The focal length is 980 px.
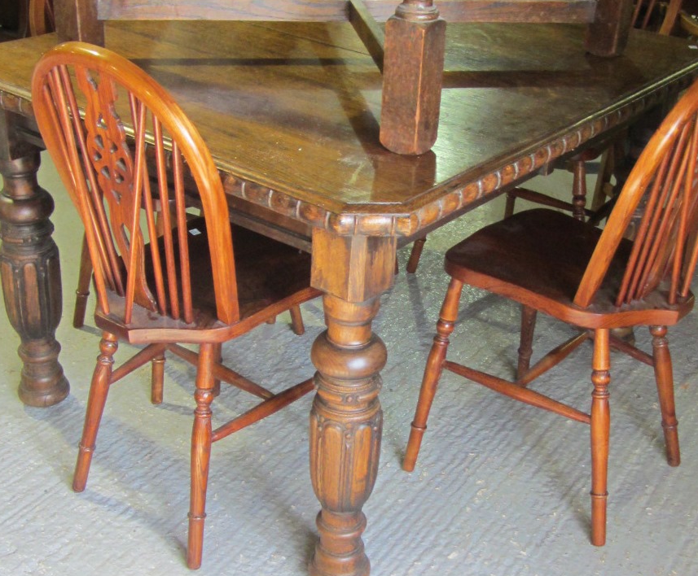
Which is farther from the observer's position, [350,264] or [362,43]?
[362,43]

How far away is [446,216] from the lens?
1485 millimetres

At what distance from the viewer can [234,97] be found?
1713 mm

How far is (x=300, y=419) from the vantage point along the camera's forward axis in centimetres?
220

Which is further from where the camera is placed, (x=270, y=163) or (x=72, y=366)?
(x=72, y=366)

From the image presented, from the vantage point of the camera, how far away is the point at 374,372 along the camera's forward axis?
61.1 inches

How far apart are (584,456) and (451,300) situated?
1.62ft

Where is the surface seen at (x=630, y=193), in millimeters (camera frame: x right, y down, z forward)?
(446, -150, 1553)

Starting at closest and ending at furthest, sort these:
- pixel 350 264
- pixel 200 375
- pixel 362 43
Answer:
pixel 350 264 → pixel 200 375 → pixel 362 43

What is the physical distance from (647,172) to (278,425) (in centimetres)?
101

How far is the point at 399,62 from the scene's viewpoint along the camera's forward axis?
144 cm

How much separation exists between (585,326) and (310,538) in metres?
0.65

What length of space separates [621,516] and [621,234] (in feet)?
2.10

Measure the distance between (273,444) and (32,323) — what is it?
0.57m

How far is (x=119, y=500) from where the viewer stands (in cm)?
194

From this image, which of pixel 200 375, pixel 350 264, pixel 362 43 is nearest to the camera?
pixel 350 264

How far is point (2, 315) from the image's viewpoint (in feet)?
8.27

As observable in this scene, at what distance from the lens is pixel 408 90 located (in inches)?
57.2

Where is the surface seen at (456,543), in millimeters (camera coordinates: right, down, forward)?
(204, 484, 1866)

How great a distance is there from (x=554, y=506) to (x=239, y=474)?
640 mm

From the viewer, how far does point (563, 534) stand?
1895 millimetres

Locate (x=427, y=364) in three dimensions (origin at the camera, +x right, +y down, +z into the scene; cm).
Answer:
(15, 15, 194)
